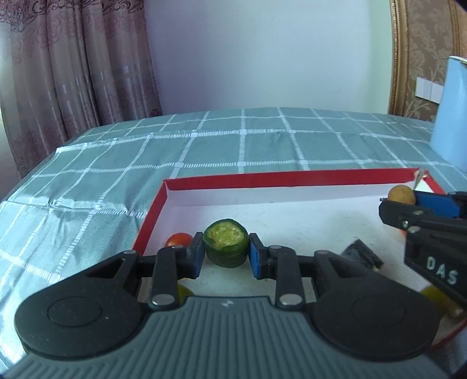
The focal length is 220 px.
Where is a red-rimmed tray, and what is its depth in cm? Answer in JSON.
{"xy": [262, 177], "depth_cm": 21.6}
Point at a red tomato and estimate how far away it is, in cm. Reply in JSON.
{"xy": [178, 240], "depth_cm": 16.7}
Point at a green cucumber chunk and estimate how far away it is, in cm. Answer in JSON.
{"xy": [226, 247], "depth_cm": 13.3}
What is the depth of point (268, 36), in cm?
82.0
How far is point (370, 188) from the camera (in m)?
0.212
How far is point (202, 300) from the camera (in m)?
0.061
